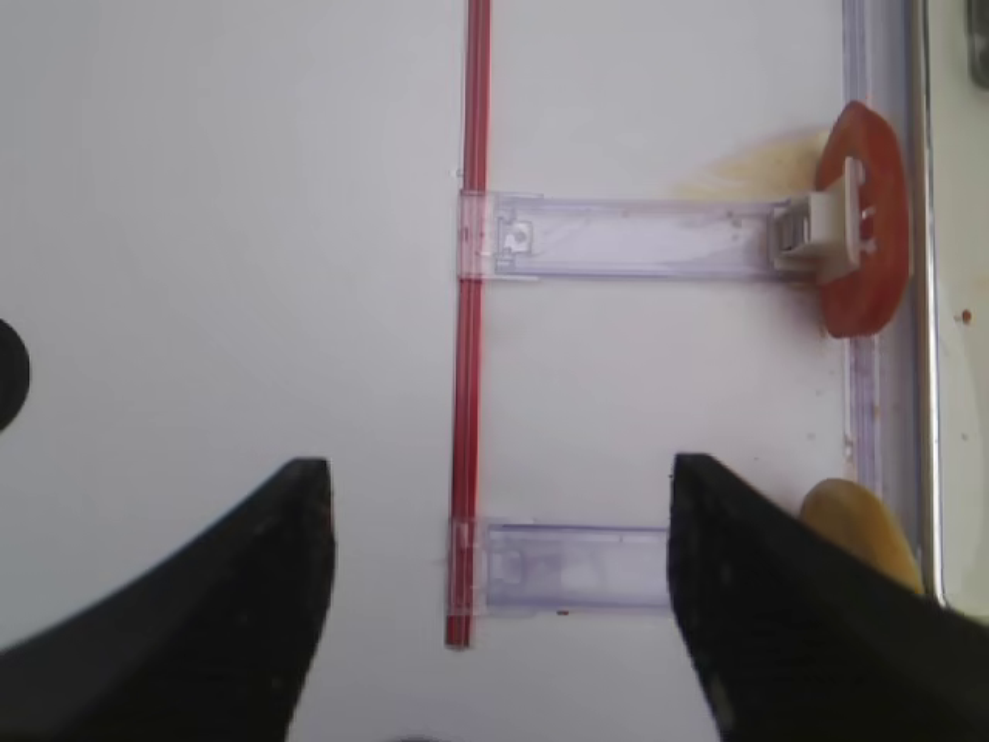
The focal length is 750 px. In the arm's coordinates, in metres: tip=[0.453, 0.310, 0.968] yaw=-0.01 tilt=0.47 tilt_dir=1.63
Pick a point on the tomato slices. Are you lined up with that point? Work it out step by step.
Tomato slices: pixel (859, 226)
Spot straight below the gripper: (510, 446)
Offset right in the picture ≈ 0.128 m
Offset up in the picture ≈ 0.081 m
Picture right, in the arm's axes = (cos(yaw), sin(yaw)) = (cos(-0.01), sin(-0.01)) = (1.000, -0.010)
Picture up, in the arm's axes = (-sin(yaw), cos(yaw)) = (0.010, 1.000)
Move = offset right × picture right + offset up × picture up = 0.128 × (1.000, -0.010) + 0.081 × (0.010, 1.000) = (0.129, 0.080) m
New position = tip + move = (0.453, 0.310) + (0.129, 0.080) = (0.582, 0.390) m
Length of the move = √(0.129² + 0.080²) = 0.152 m
Lined up (within 0.02 m)? 0.152 ≥ 0.02, so no
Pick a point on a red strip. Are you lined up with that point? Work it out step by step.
Red strip: pixel (470, 308)
Spot straight below the gripper: (510, 446)
Offset right in the picture ≈ -0.017 m
Offset up in the picture ≈ 0.060 m
Picture right, in the arm's axes = (cos(yaw), sin(yaw)) = (cos(-0.01), sin(-0.01)) = (1.000, -0.010)
Picture up, in the arm's axes = (-sin(yaw), cos(yaw)) = (0.010, 1.000)
Move = offset right × picture right + offset up × picture up = -0.017 × (1.000, -0.010) + 0.060 × (0.010, 1.000) = (-0.016, 0.060) m
New position = tip + move = (0.453, 0.310) + (-0.016, 0.060) = (0.437, 0.370) m
Length of the move = √((-0.016)² + 0.060²) = 0.062 m
Lined up (within 0.02 m)? 0.062 ≥ 0.02, so no
